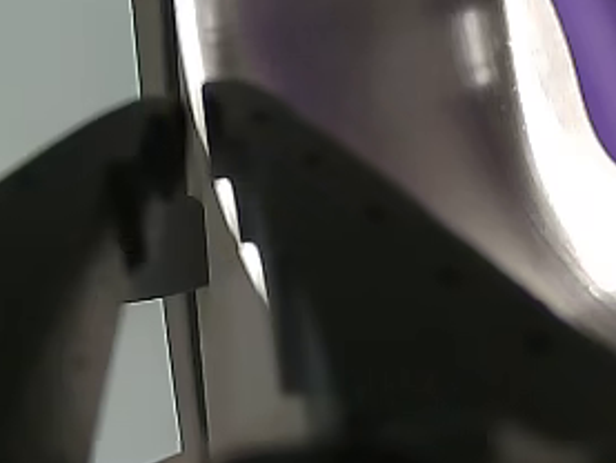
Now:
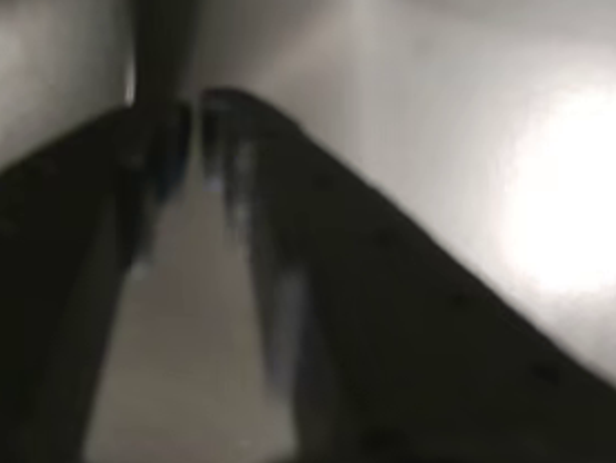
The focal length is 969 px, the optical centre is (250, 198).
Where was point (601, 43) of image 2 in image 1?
out of view
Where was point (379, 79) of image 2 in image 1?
out of view
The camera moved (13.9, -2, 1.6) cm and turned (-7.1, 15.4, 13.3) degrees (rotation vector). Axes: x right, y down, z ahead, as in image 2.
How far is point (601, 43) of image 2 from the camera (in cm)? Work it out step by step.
Same point in image 1: out of view, so can't triangulate
Depth by eye ≈ 12.8 cm
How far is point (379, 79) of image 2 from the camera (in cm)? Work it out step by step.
Same point in image 1: out of view, so can't triangulate
Depth by eye ≈ 15.6 cm
